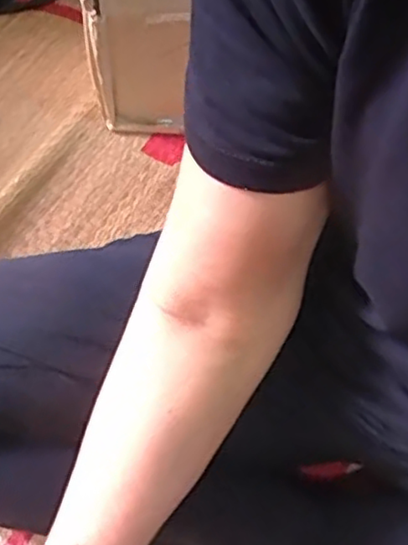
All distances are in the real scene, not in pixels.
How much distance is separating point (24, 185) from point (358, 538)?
1.300ft

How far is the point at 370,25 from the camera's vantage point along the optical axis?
200 mm

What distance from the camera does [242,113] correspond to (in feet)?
0.822

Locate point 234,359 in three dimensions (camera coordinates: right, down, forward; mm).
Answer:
(15, 46, 360)

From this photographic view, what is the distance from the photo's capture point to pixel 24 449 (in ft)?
1.319

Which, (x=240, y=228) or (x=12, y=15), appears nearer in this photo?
(x=240, y=228)

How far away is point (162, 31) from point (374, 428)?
0.355 metres

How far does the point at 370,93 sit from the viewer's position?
0.723 ft

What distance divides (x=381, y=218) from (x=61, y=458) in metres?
0.256

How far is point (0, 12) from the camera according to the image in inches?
28.55

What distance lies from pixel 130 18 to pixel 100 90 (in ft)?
0.336

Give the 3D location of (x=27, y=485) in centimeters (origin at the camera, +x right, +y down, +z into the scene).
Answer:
(-10.9, 13.0, 40.5)

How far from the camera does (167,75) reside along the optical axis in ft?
1.969

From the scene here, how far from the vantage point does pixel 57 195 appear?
2.023 ft

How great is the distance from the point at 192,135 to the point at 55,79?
0.463 metres

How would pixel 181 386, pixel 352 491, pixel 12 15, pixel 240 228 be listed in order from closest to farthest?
pixel 240 228
pixel 181 386
pixel 352 491
pixel 12 15

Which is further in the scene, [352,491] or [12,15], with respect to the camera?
[12,15]

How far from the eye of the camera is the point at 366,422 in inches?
15.32

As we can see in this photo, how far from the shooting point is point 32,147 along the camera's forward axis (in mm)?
642

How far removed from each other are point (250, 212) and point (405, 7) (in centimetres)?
10.7

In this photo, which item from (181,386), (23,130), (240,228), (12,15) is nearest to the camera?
(240,228)

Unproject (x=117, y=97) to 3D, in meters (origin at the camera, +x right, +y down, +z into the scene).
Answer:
(-0.084, -0.169, 0.631)
